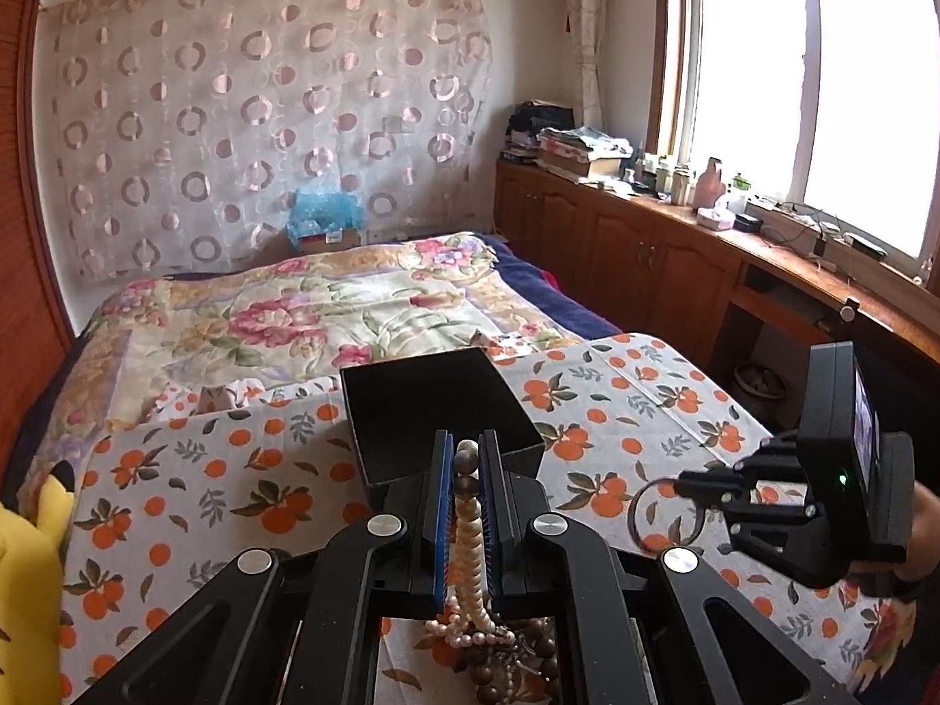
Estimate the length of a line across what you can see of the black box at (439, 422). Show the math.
Actual span: about 14.1 cm
Endpoints: (353, 437), (522, 408)
Apparent span = sqrt((522 - 353)^2 + (437 - 408)^2) = 171 px
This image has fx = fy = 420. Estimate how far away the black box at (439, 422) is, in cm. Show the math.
Distance = focal length * actual span / apparent span = 420 * 14.1 / 171 = 34.6 cm
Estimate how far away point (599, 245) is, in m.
1.688
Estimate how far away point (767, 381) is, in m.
1.358
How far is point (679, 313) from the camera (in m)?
1.393
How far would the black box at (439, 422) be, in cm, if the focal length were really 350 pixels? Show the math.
Distance = focal length * actual span / apparent span = 350 * 14.1 / 171 = 28.9 cm
